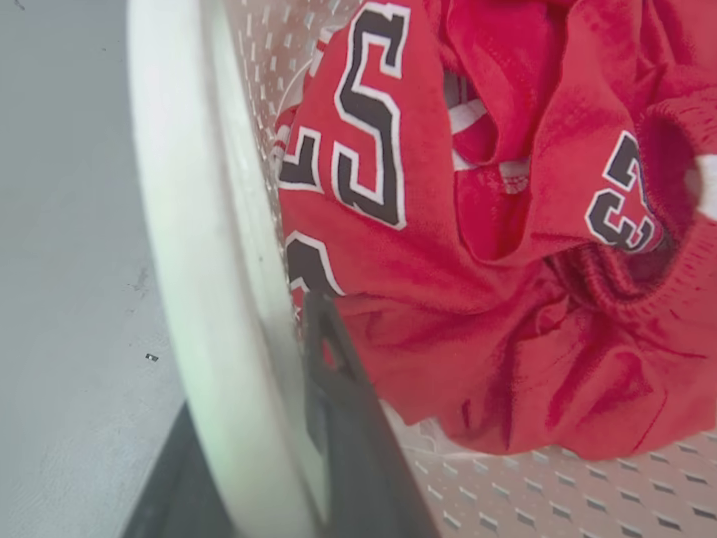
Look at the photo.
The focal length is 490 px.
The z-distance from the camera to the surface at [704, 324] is 19.6 centimeters.
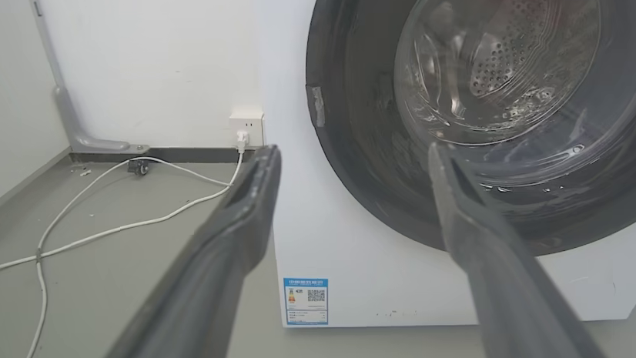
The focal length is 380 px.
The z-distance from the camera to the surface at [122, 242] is 93.5 centimeters.
